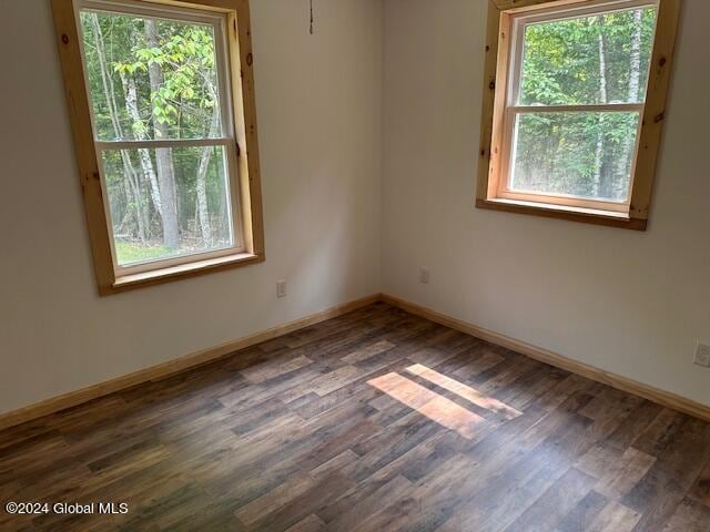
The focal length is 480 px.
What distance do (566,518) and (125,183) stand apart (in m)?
2.63

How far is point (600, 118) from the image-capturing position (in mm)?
2611

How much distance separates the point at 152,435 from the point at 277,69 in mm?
2236

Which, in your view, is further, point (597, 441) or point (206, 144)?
point (206, 144)

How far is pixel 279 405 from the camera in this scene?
2.59 meters

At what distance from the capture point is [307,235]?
136 inches

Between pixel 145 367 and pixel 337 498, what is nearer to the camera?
pixel 337 498

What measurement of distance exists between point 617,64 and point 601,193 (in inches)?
26.4

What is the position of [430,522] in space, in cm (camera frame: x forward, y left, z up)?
(181, -29, -98)

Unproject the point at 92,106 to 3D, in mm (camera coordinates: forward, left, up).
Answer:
(2439, 1340, 813)

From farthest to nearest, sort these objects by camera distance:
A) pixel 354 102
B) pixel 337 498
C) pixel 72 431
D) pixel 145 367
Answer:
1. pixel 354 102
2. pixel 145 367
3. pixel 72 431
4. pixel 337 498

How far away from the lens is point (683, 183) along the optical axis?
2.31 m

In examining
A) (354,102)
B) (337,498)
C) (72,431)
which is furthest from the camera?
(354,102)

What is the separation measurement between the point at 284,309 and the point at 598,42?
252 cm

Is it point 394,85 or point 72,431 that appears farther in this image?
point 394,85

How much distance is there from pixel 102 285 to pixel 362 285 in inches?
78.1

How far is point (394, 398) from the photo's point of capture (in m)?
2.65

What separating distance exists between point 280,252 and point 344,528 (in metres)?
1.93

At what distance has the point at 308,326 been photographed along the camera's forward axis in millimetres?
3592

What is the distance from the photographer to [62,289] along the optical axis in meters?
2.45

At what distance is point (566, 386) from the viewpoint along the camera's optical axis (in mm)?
2750

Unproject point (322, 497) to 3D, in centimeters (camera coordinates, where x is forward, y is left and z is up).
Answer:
(194, 13, -94)

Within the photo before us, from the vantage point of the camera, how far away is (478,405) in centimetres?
258
